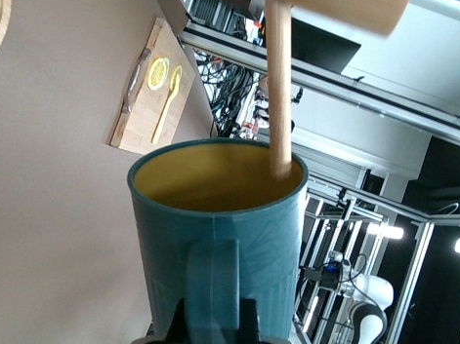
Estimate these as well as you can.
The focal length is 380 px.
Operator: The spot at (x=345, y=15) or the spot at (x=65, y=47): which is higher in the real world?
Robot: The spot at (x=345, y=15) is higher.
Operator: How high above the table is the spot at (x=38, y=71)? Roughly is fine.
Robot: Its height is 0 in.
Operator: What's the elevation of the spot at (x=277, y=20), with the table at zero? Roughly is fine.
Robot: Its height is 10 in.
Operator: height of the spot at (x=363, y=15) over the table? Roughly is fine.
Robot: It's 11 in up.
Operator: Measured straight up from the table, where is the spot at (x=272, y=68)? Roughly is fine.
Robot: Its height is 10 in.
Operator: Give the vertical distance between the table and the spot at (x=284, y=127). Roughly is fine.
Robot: Its height is 11 in.
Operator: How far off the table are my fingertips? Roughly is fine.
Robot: The drop is 11 in.
